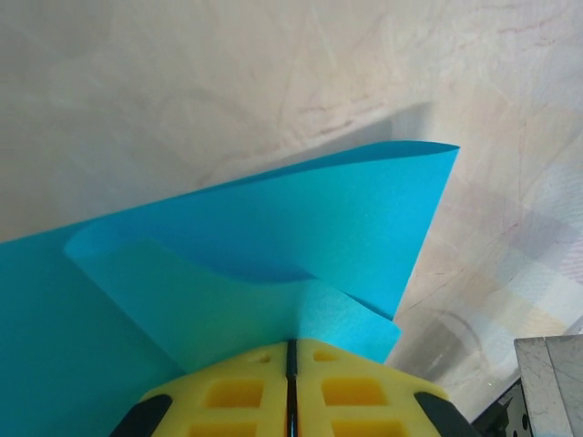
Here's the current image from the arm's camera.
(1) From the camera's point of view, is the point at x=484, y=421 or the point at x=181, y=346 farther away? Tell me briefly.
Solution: The farther one is the point at x=484, y=421.
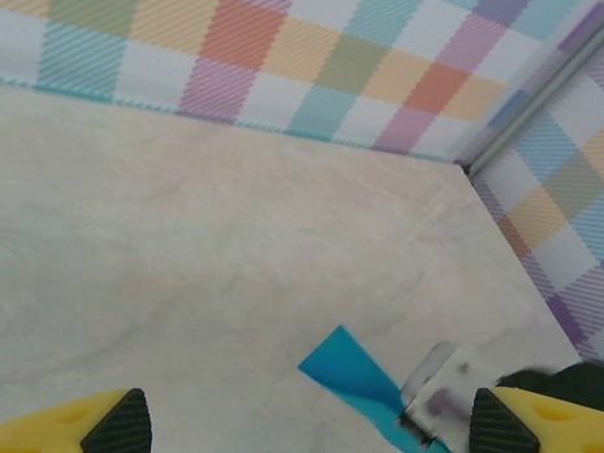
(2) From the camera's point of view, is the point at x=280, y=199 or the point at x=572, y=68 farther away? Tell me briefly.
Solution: The farther one is the point at x=572, y=68.
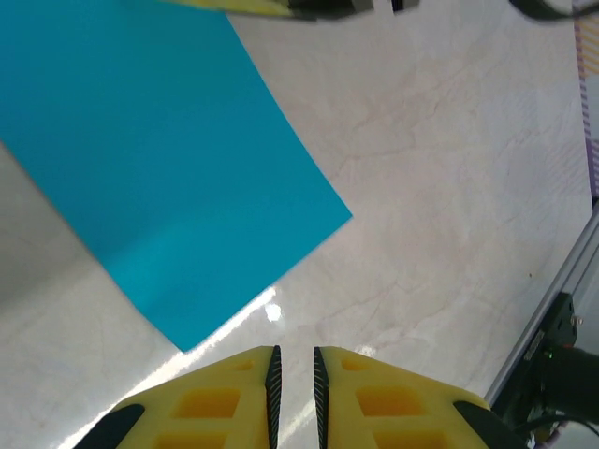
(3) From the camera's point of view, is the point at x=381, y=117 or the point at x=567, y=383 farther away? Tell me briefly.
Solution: The farther one is the point at x=567, y=383.
